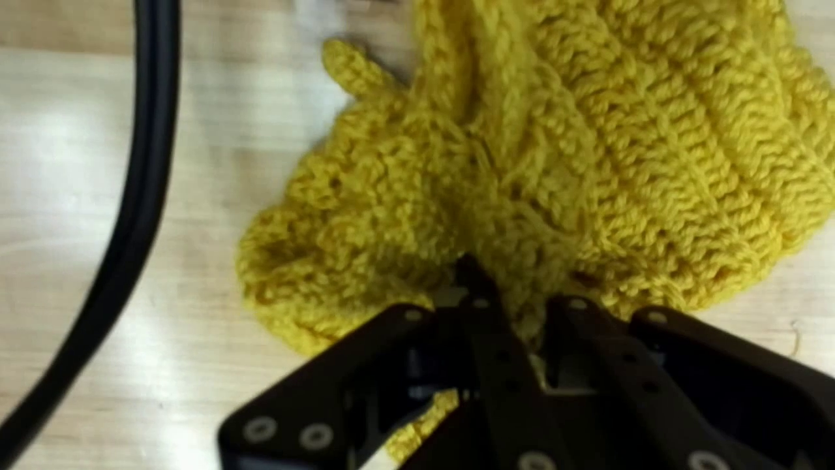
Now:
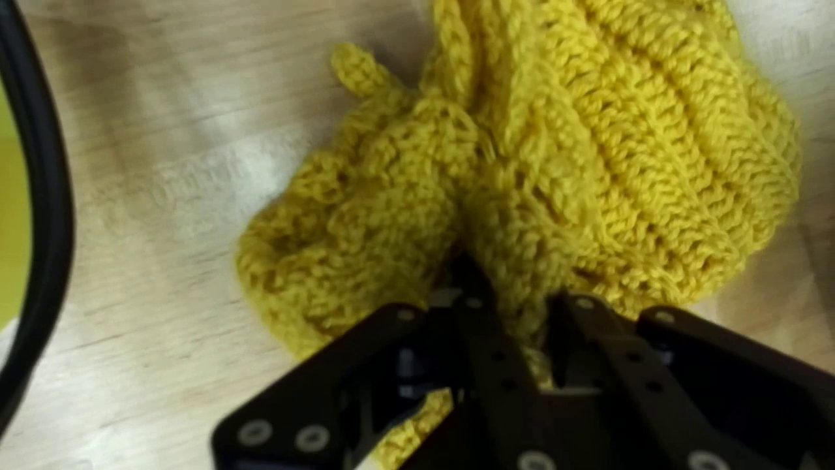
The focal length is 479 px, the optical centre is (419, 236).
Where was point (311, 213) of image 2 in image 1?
moved
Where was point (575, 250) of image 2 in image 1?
moved
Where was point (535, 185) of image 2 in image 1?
moved
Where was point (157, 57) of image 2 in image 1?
out of view
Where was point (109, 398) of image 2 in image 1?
out of view
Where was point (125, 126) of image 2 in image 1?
out of view
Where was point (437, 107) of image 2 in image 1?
moved
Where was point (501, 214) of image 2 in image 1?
moved
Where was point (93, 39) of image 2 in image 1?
out of view
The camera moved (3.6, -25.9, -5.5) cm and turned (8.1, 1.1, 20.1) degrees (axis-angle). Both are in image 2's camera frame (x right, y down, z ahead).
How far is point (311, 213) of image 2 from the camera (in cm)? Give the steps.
Same point in image 1: it moved, so can't triangulate
Depth ≈ 15.5 cm
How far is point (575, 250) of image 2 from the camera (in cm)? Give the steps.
Same point in image 1: it moved, so can't triangulate
Depth ≈ 13.8 cm
